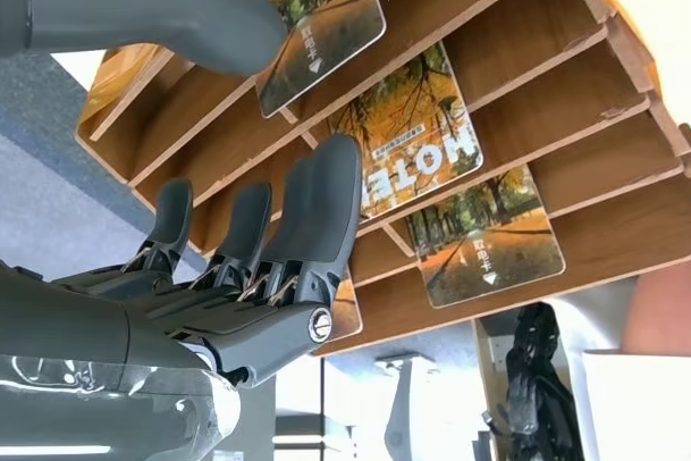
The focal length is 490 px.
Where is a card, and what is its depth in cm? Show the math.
Position in the image: (487, 245)
Edges: (421, 260), (547, 217)
Size in pixels = √((547 − 421)² + (260 − 217)²) = 133 px
Real size ≈ 4.5 cm
Distance = focal length × real size ÷ size in pixels = 490 × 4.5 ÷ 133 = 16.6 cm
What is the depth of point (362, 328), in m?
0.20
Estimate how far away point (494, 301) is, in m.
0.17
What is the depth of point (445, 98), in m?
0.14
